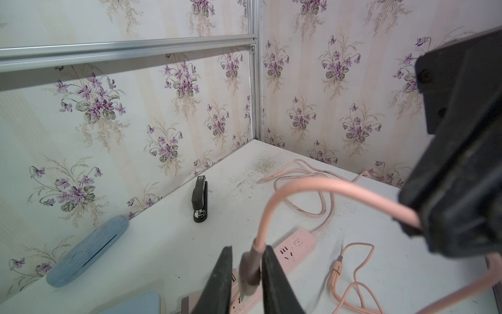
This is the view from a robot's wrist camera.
Right or left: which way to slide the gripper toward the stapler? Reply in plain English.
Left.
Say how the jaws should travel, in their own frame, to arrive at the plug. Reply in plain English.
Travel 0.1 cm to the right, 0.2 cm down and 0.6 cm back.
Depth reading at the stapler? Reply in plain English.
Somewhere near 44.9 cm.
